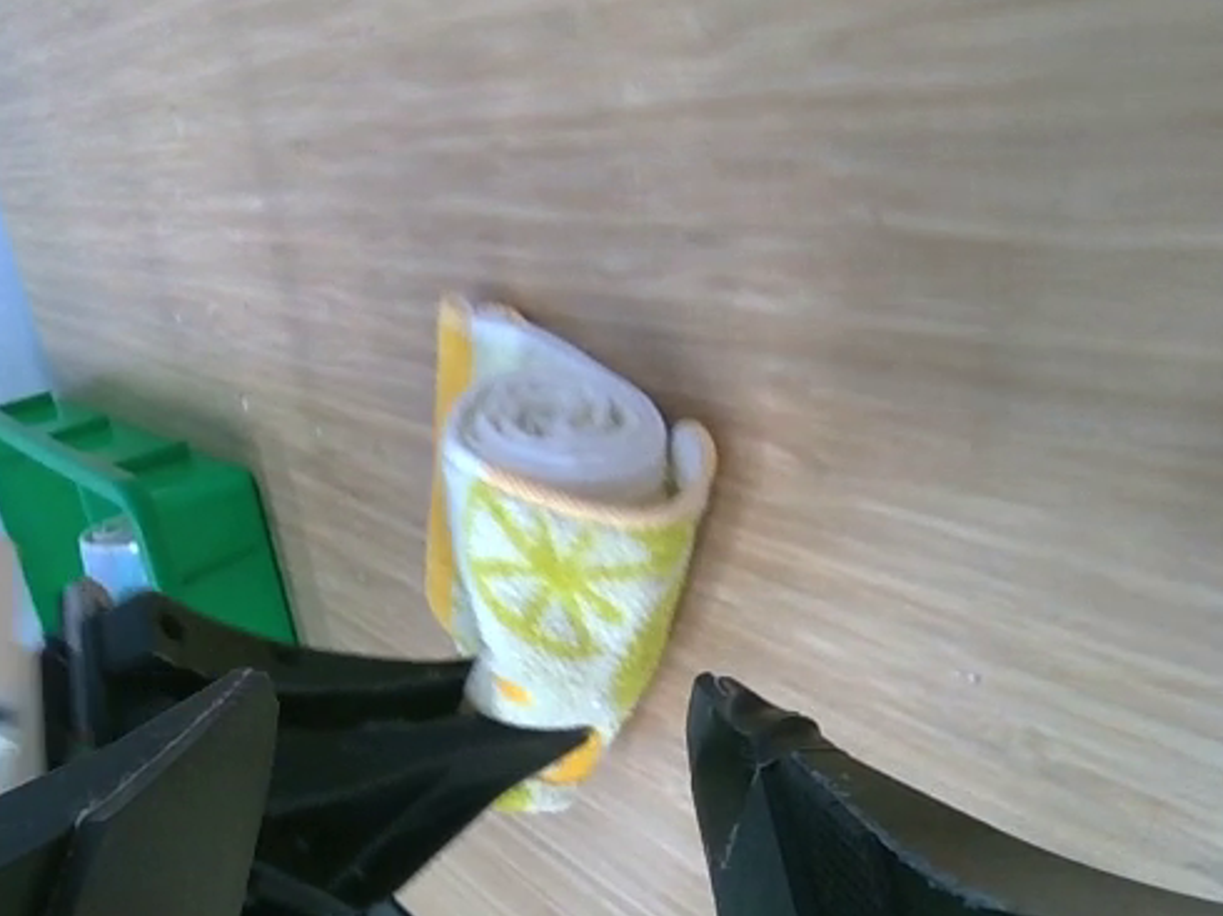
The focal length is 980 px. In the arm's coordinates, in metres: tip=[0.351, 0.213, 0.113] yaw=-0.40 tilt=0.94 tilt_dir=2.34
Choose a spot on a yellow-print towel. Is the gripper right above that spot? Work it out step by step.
Yellow-print towel: pixel (572, 495)
Going straight down, the gripper lands at: (851, 507)
Gap right in the image ≈ -0.037 m
Gap up in the image ≈ 0.001 m
Image right, in the arm's axes = (cos(yaw), sin(yaw)) = (cos(-0.40), sin(-0.40)) = (0.921, -0.389)
Image up, in the arm's axes = (-sin(yaw), cos(yaw)) = (0.389, 0.921)
Move = gap right × image right + gap up × image up = -0.037 × (0.921, -0.389) + 0.001 × (0.389, 0.921) = (-0.034, 0.015) m
Target = tip + move = (0.351, 0.213) + (-0.034, 0.015) = (0.317, 0.228) m
Distance to move = √((-0.034)² + 0.015²) = 0.037 m
Lined up (within 0.02 m)? 0.037 ≥ 0.02, so no
